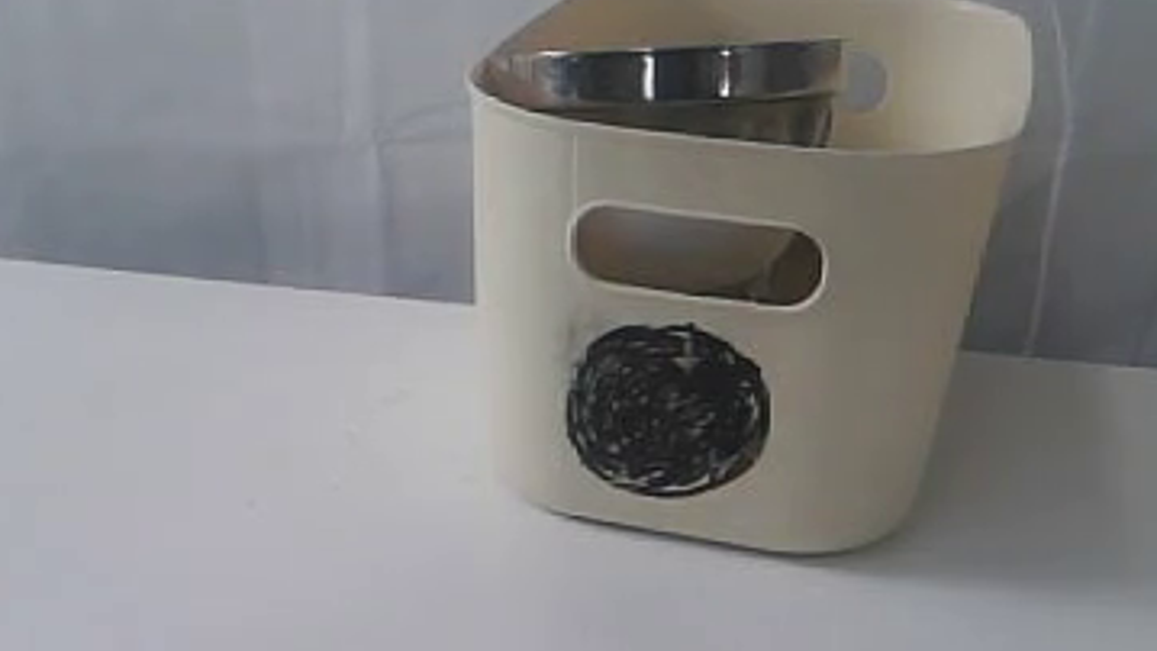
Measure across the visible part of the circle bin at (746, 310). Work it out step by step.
Actual size ≈ 15.7 cm
Opposite edges: (472, 241), (976, 283)
Size in the image = √((976 - 472)² + (283 - 241)²) = 506 px
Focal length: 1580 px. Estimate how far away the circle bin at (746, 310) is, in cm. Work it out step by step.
Depth = focal length · actual size / size in the image = 1580 · 15.7 / 506 = 49.0 cm
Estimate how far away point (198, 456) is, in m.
0.596
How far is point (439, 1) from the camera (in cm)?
73.6
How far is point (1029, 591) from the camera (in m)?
0.523
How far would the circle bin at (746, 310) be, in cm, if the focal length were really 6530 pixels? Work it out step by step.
Depth = focal length · actual size / size in the image = 6530 · 15.7 / 506 = 202.6 cm
